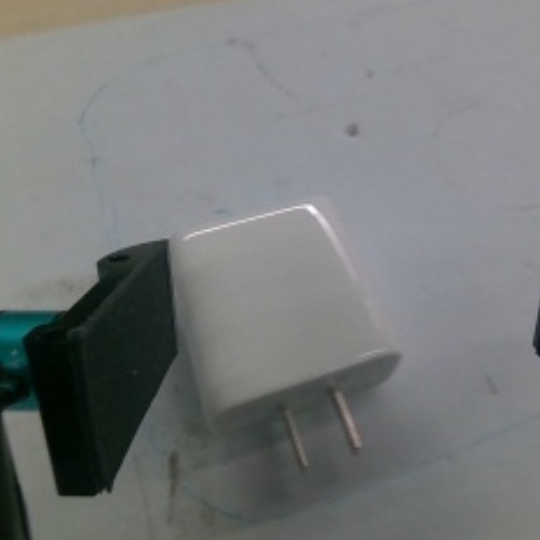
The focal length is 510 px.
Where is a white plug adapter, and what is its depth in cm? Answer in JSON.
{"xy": [283, 332], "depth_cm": 11.6}
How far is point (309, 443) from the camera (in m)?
0.13
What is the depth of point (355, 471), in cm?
12.5
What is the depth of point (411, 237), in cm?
16.2
